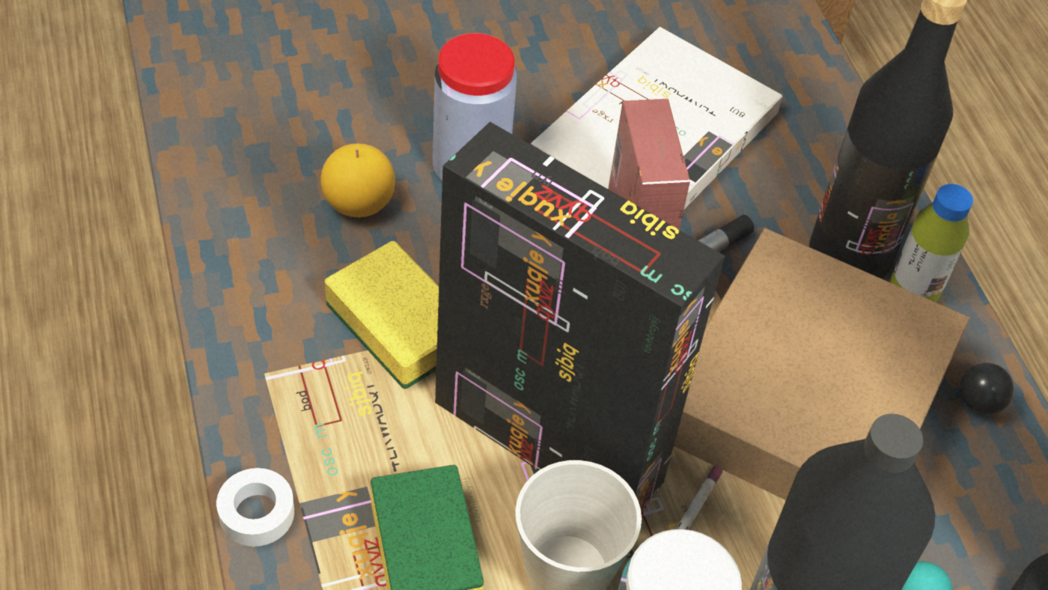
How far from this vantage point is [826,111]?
145.6 centimetres

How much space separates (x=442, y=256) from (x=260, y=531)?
250 mm

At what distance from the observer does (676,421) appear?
1106 millimetres

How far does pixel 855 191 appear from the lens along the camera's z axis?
1.244 meters

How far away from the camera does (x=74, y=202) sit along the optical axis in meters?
2.163

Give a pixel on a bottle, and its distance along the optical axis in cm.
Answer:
(853, 516), 87.9 cm

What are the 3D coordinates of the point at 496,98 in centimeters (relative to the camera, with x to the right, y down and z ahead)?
(-2.3, -16.6, 127.3)

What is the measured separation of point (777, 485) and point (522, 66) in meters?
0.513

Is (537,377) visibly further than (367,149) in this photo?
No

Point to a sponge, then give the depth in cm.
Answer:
(389, 311), 123.1 cm

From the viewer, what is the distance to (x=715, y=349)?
1.207 m

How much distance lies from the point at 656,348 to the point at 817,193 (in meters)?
0.466

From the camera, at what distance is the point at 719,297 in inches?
51.46

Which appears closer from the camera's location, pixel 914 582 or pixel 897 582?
pixel 897 582

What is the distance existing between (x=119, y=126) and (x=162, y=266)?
284 millimetres

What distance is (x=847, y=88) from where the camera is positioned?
1478mm

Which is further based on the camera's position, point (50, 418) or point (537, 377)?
point (50, 418)

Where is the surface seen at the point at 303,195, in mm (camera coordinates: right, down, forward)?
(-198, -90, 1348)

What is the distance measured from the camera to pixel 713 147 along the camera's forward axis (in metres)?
1.383
